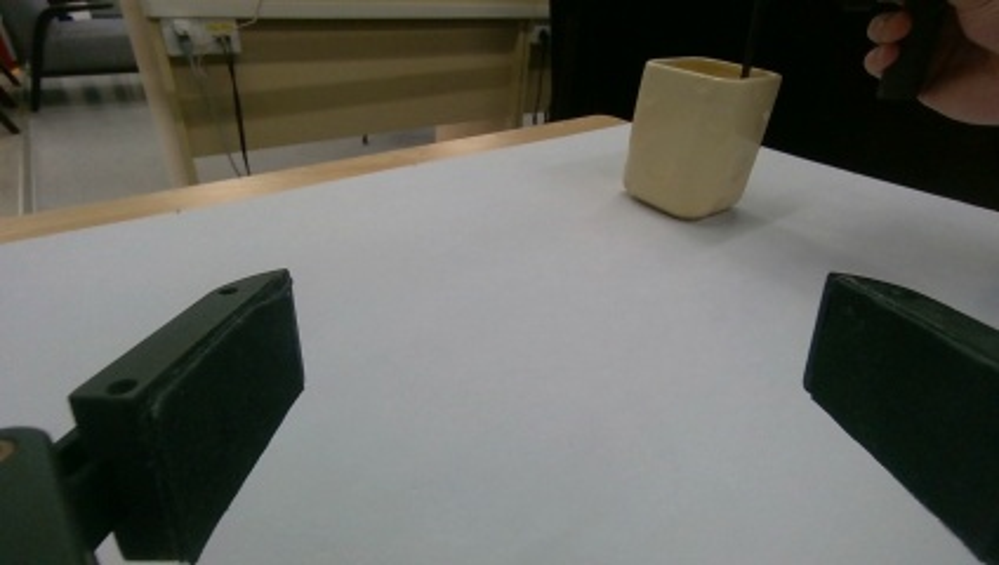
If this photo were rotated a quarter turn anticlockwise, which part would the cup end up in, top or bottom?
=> Top.
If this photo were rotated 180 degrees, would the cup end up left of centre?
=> Yes.
